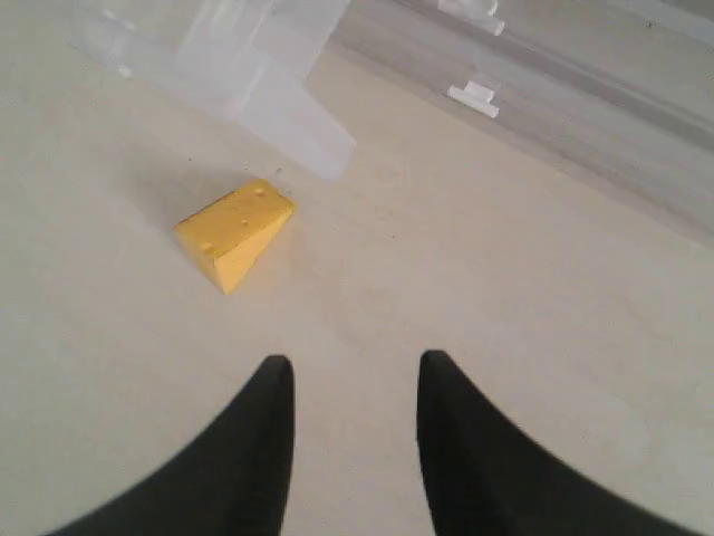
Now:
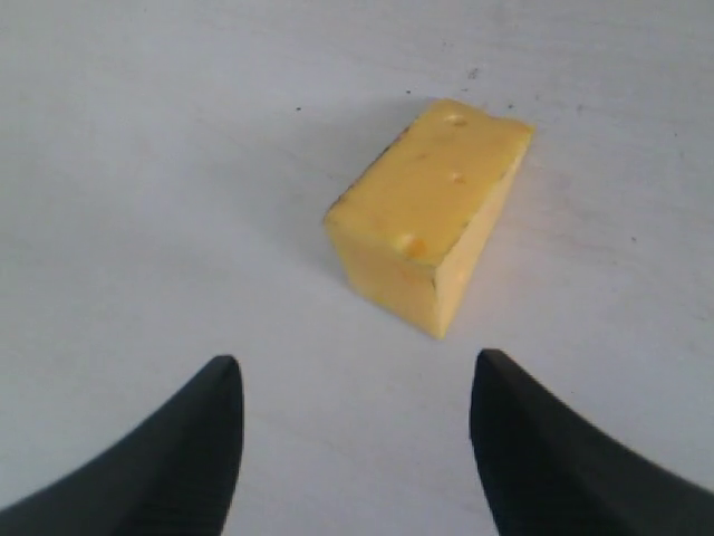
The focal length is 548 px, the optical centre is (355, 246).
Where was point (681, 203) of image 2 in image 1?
[341, 258]
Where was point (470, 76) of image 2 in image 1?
[277, 171]
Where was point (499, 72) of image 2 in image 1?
[290, 173]
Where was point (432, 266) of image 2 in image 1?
[213, 259]
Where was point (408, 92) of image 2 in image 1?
[246, 168]
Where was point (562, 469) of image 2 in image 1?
on the gripper
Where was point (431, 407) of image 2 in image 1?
[213, 328]
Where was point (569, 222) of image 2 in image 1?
[297, 255]
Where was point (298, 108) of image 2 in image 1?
[191, 159]
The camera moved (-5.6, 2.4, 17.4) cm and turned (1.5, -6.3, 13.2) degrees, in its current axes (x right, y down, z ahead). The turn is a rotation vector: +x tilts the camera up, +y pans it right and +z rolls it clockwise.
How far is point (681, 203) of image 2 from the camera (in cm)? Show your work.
Same point in image 1: (341, 258)
Lens distortion: small
Without the rotation = (341, 258) rotated by (-1.5, 6.3, -13.2) degrees = (406, 268)
Disparity in x = 406 - 681 = -275 px
Pixels from centre = 406 - 355 = 51 px
Depth = (focal length * move right - pixels from centre * move ahead) / disparity = (548 * (-5.6) - 51 * 17.4) / (-275) = (-3068.8 - 887.4) / (-275) = -3956.2 / (-275) = 14.4 cm
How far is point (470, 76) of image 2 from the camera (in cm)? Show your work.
Same point in image 1: (277, 171)
Lens distortion: small
Without the rotation = (277, 171) rotated by (-1.5, 6.3, -13.2) degrees = (324, 199)
Disparity in x = 324 - 470 = -146 px
Pixels from centre = 324 - 355 = -31 px
Depth = (focal length * move right - pixels from centre * move ahead) / disparity = (548 * (-5.6) - (-31) * 17.4) / (-146) = (-3068.8 - (-539.4)) / (-146) = -2529.4 / (-146) = 17.3 cm
